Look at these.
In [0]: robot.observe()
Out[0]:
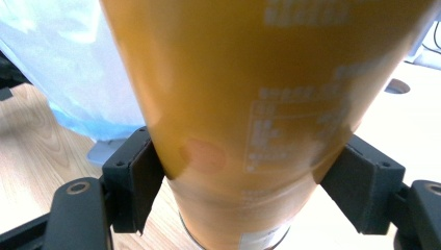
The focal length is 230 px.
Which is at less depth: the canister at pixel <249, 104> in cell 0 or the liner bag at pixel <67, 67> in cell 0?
the canister

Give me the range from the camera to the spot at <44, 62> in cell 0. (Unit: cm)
~16.1 cm

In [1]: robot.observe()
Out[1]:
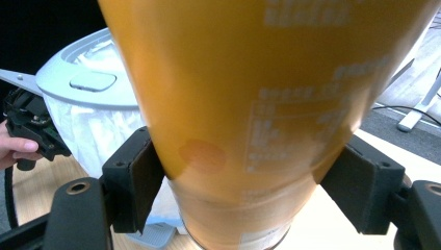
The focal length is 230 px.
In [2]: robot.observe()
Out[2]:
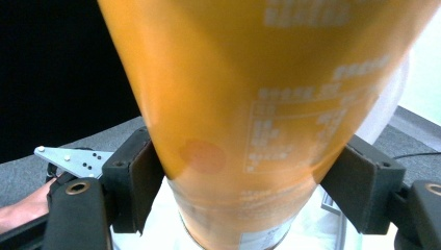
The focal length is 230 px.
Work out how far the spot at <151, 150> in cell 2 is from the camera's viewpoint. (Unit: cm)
~8.5 cm

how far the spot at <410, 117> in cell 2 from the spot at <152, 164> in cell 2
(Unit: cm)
~187.3 cm

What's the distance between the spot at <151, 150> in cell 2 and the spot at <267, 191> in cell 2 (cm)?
~4.5 cm

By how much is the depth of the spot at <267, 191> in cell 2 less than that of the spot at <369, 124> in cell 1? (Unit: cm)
135.9 cm

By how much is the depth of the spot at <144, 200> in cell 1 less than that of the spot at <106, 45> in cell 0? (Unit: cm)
6.9 cm

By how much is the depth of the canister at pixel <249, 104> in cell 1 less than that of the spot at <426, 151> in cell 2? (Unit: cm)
126.3 cm

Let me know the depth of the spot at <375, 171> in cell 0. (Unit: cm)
~6.9 cm

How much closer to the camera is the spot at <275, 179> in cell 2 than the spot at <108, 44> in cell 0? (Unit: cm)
8.1 cm

